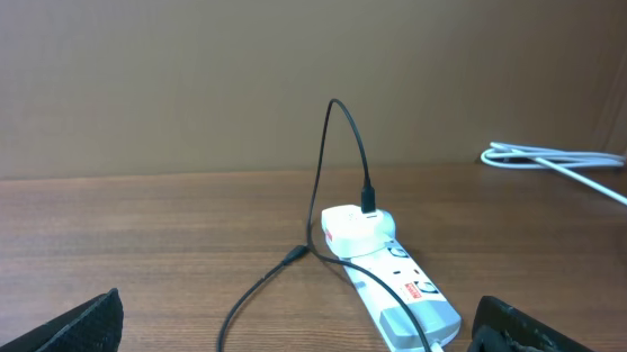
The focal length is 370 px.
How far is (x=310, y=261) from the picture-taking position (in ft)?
1.328

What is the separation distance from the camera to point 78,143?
0.604 metres

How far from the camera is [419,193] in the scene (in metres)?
0.543

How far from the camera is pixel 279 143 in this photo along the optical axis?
24.35 inches

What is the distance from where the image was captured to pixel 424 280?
13.42 inches

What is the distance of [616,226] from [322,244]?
36.0cm

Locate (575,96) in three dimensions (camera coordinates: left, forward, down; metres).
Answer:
(-0.422, 0.603, -0.129)

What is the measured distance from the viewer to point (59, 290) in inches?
14.48

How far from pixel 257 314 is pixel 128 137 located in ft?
1.378

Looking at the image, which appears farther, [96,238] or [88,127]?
[88,127]

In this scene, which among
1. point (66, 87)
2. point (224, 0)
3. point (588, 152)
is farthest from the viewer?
point (588, 152)

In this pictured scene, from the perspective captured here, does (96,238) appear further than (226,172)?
No

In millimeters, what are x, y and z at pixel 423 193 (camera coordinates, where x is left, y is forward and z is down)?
(-161, 542, 27)

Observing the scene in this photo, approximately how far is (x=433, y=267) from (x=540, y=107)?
15.21 inches

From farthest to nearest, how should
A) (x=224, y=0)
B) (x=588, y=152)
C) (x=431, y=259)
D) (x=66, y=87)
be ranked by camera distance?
(x=588, y=152) > (x=66, y=87) > (x=224, y=0) > (x=431, y=259)

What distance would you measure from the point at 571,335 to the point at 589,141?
1.507ft

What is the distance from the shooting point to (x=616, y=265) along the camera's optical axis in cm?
38.9

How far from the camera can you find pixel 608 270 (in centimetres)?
38.3

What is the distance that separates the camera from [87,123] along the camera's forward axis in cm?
59.0

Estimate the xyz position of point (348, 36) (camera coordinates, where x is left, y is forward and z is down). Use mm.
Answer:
(-52, 550, -209)

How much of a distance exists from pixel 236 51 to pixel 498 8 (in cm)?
38.9

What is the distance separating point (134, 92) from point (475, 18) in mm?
535

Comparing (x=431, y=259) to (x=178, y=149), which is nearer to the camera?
(x=431, y=259)
